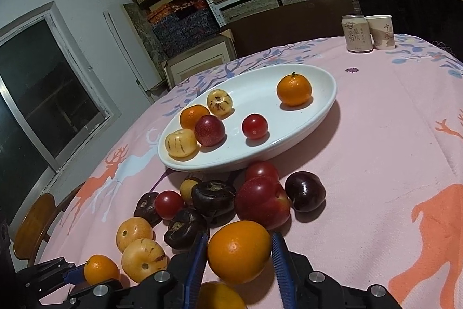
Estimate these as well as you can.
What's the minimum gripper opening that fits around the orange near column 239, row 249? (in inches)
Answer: 1.3 inches
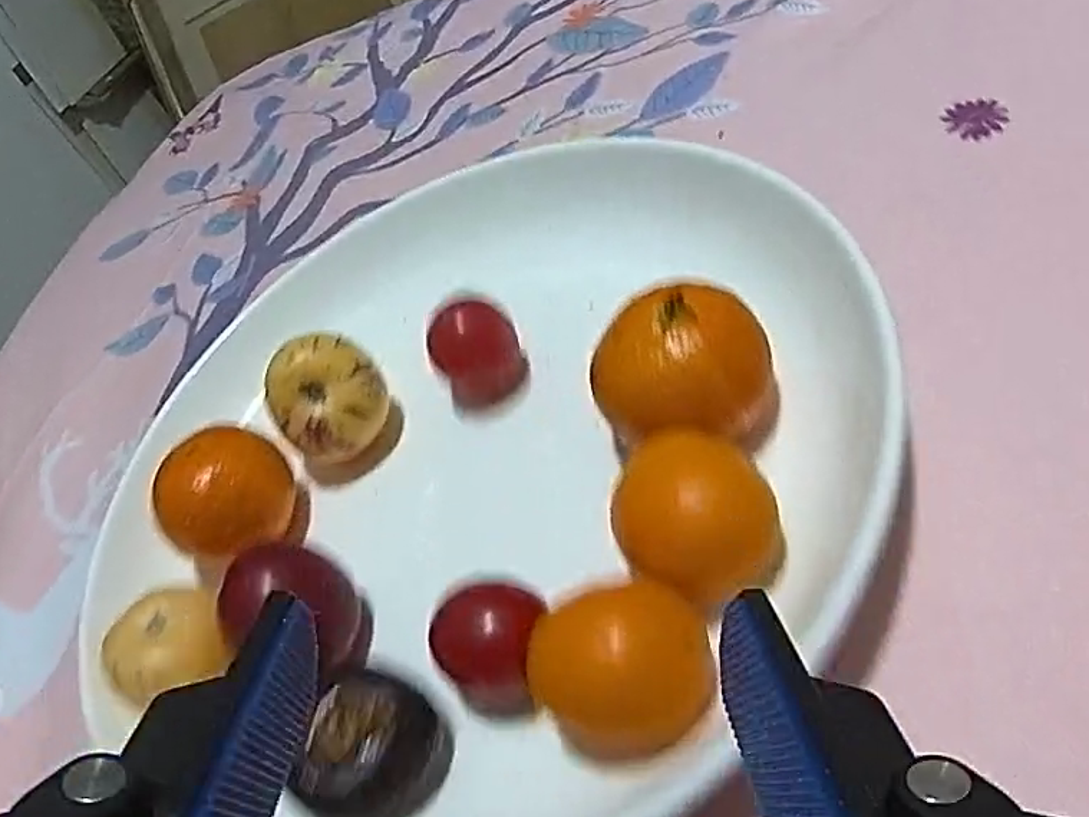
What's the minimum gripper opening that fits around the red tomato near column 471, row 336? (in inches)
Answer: 1.0 inches
